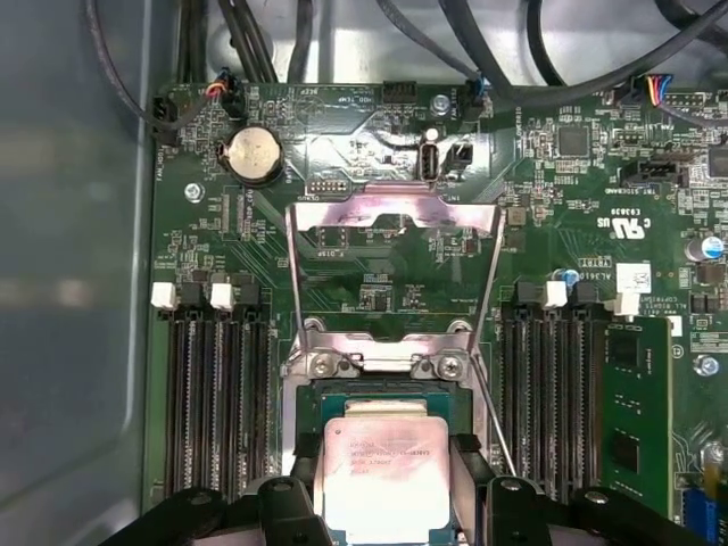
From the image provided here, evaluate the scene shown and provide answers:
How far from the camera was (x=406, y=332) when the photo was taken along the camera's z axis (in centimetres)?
17.0

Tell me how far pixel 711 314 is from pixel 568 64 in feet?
0.377

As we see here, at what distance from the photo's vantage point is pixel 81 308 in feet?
0.443

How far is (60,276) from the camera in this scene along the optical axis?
12.5 cm

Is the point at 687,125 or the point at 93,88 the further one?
the point at 687,125

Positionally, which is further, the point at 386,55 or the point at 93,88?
the point at 386,55

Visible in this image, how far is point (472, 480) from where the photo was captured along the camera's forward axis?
0.391 feet

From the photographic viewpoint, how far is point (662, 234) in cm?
17.1

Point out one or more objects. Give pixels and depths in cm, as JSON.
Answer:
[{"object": "chip", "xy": [386, 476], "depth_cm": 15.5}]

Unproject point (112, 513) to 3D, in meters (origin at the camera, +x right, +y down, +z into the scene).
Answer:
(-0.086, 0.081, 0.154)

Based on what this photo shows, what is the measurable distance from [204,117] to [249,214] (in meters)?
0.043

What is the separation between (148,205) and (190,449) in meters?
0.094

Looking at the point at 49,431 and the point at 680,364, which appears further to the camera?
the point at 680,364

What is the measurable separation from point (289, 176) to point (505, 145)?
8.4 cm

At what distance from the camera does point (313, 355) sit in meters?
0.166

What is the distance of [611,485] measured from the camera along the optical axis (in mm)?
154

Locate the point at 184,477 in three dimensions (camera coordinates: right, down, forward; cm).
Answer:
(-6.5, 7.4, 16.6)

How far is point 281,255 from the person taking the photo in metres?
0.172
